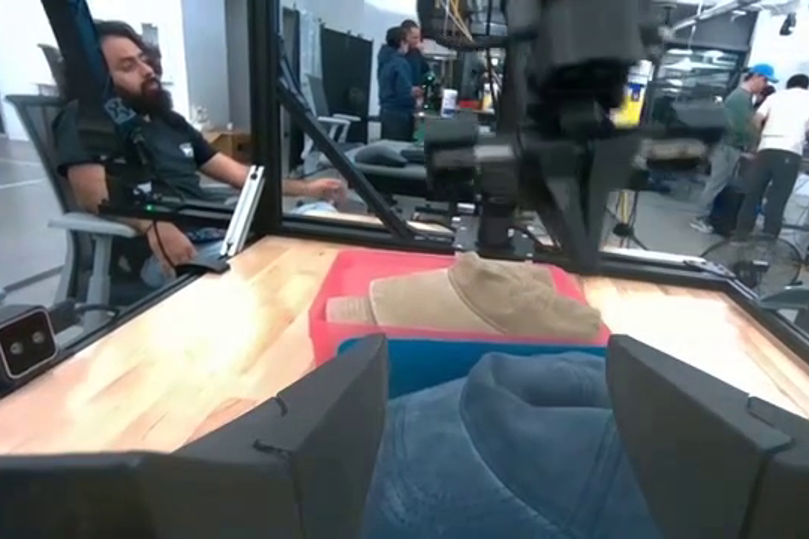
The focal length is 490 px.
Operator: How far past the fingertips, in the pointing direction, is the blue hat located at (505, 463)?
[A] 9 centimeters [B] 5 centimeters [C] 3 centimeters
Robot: [A] 9 centimeters
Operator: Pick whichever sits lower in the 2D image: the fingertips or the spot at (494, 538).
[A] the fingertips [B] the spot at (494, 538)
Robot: [B] the spot at (494, 538)
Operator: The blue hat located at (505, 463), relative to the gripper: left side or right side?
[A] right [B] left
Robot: [A] right
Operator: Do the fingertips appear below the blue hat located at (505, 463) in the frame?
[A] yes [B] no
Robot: [B] no
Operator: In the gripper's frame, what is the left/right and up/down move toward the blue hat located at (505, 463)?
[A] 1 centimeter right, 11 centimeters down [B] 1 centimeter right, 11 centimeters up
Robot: [A] 1 centimeter right, 11 centimeters down
